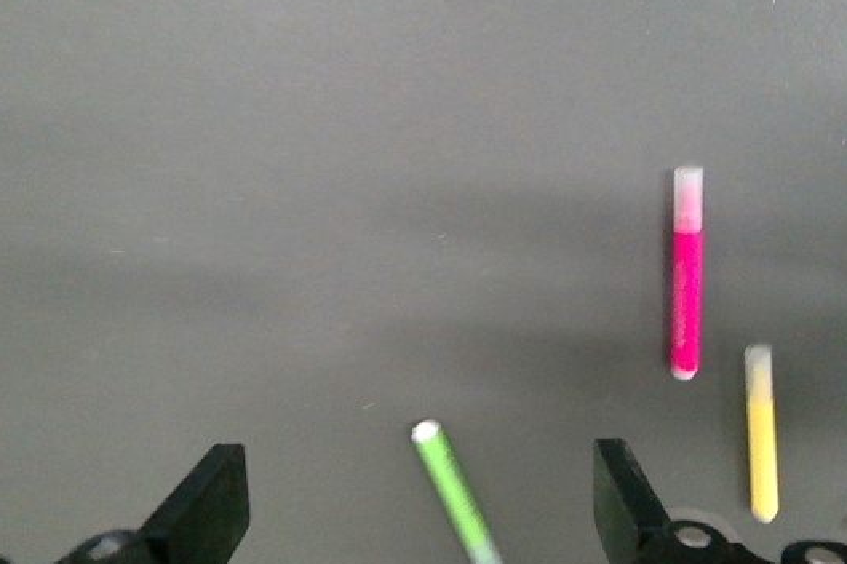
Check whether the pink marker sits less than 32cm away from the jaw tips.
a: Yes
b: No
Answer: a
